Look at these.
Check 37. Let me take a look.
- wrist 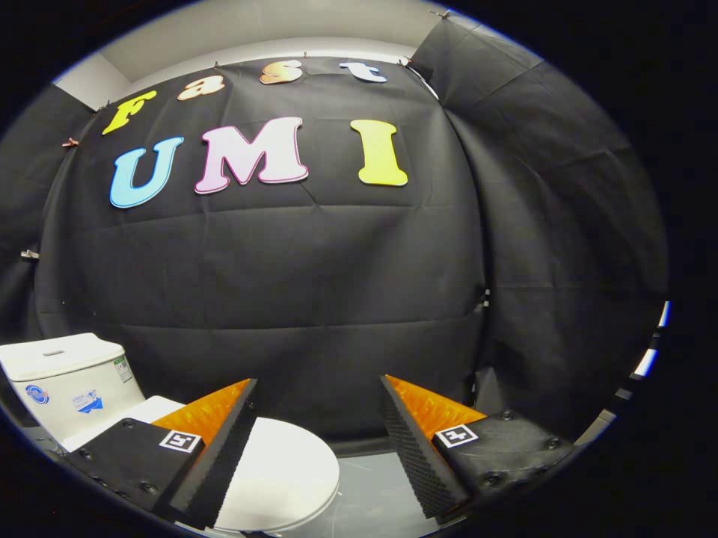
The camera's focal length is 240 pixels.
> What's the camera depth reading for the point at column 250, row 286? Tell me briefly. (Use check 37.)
Maybe 22.1 in.
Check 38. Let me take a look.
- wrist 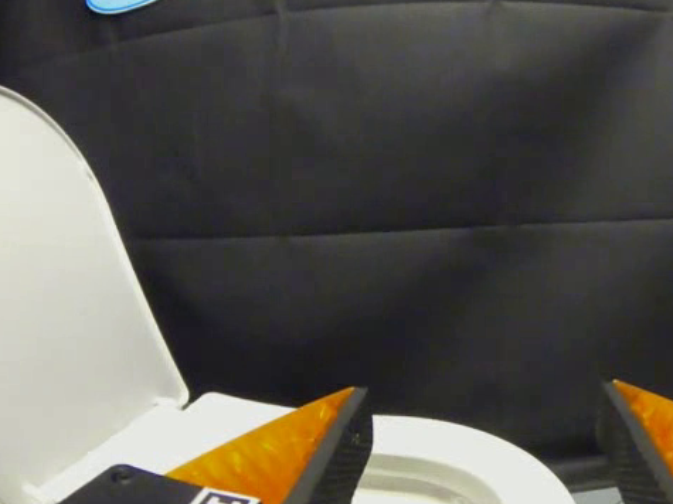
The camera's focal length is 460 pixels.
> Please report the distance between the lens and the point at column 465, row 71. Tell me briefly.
About 21.3 in from the camera.
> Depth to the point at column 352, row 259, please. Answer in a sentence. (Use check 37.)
That's 24.6 in.
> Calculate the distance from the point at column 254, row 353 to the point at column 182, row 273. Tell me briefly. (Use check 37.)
Roughly 12.4 in in a straight line.
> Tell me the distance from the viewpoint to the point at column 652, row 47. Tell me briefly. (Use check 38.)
About 18.4 in from the camera.
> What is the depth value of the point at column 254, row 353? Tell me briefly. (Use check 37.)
Close to 22.1 in.
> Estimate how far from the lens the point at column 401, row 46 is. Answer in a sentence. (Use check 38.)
The camera is 21.6 in from the point at column 401, row 46.
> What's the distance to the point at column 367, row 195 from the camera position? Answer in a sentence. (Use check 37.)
I'd say 24.9 in.
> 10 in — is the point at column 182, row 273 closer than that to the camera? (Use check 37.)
no
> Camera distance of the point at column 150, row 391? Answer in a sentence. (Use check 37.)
It's roughly 18.0 in from the lens.
